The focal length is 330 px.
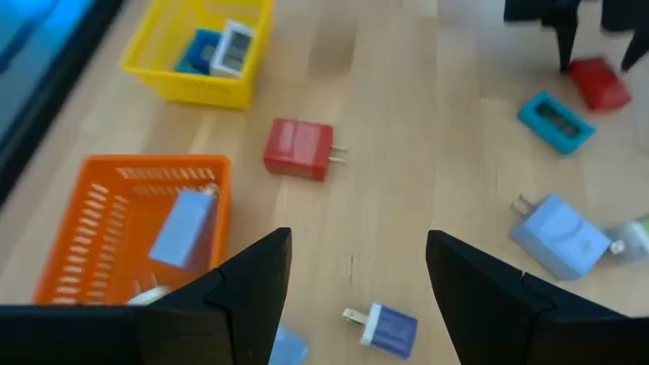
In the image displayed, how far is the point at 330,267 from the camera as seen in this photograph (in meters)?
0.272

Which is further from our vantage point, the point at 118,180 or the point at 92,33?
the point at 92,33

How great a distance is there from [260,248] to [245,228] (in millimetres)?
206

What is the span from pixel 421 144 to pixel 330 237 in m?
0.130

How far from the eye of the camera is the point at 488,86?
0.353 metres

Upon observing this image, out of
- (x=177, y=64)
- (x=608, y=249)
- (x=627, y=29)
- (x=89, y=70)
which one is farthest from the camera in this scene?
(x=89, y=70)

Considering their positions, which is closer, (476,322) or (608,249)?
(476,322)

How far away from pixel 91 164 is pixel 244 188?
11.8 cm

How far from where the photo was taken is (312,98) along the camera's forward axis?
13.54 inches

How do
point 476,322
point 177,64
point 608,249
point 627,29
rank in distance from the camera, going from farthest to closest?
1. point 177,64
2. point 608,249
3. point 627,29
4. point 476,322

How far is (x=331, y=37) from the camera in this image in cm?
38.2

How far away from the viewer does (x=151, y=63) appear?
32.1 cm

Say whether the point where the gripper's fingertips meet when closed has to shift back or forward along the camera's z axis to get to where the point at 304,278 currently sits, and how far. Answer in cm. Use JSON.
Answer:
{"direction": "forward", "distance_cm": 15.9}

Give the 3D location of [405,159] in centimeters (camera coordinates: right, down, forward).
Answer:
(7.4, -2.5, 31.5)

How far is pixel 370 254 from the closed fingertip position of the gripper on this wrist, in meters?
0.174

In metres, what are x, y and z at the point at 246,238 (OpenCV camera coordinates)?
(-0.069, 0.045, 0.282)

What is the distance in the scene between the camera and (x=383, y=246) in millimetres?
280

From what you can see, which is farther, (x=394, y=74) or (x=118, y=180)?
(x=394, y=74)

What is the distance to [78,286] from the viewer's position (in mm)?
233

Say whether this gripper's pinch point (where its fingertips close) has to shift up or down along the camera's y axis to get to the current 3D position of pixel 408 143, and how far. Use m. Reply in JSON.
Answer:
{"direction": "up", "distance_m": 0.061}

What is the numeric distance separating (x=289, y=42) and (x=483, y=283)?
0.367 metres

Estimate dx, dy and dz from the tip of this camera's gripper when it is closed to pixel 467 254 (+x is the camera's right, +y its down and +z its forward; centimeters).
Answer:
(2.6, -0.1, -2.5)

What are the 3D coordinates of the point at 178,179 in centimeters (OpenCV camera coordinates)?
(-12.2, -0.5, 26.8)

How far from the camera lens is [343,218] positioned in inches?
11.41

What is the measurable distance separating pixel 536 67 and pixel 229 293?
16.69 inches

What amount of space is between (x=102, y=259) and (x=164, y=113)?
6.09 inches

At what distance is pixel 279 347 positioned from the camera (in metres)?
0.222
